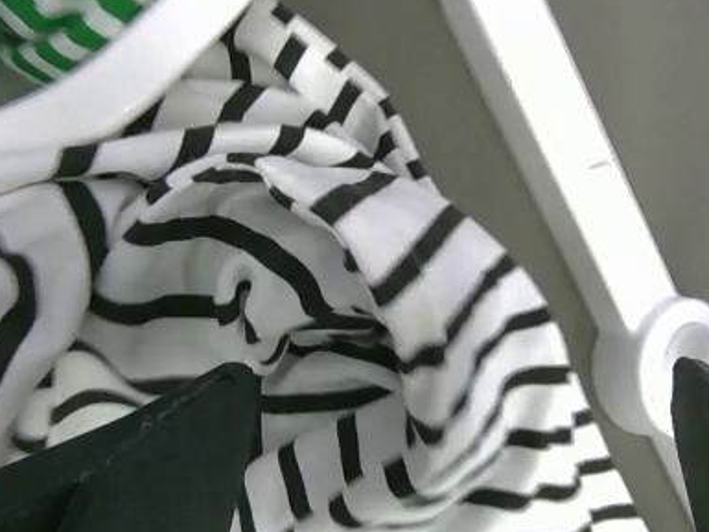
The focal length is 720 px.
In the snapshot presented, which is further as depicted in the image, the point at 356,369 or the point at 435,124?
the point at 435,124

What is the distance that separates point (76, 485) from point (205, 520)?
0.134 ft

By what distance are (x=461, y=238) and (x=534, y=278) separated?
0.12 m

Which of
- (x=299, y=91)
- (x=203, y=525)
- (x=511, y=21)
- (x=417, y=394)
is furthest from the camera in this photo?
(x=511, y=21)

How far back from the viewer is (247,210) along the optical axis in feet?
0.49

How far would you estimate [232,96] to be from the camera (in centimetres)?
16.9

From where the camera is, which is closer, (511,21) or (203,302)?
(203,302)

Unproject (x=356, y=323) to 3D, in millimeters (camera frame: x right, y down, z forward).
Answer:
(1, 14, 173)

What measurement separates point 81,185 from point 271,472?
0.09m

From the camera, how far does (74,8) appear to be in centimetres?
15.6

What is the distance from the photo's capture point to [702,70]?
30.9 centimetres

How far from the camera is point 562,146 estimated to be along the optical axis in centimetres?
25.7

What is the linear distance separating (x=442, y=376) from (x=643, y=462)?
18.7cm

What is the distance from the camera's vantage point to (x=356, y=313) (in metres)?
0.15

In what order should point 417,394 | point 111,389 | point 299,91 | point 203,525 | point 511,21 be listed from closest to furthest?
point 203,525 < point 417,394 < point 111,389 < point 299,91 < point 511,21

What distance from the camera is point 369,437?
170 mm

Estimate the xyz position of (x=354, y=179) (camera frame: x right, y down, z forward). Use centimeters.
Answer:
(0.0, -1.8, 14.9)

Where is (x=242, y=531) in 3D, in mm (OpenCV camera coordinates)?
(-28, 67, 186)

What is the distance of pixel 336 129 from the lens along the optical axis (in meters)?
0.18

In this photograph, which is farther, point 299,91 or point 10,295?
point 299,91

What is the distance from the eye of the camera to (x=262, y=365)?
0.18 m

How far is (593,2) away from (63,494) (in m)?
0.28

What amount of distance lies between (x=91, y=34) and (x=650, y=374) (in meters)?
0.21
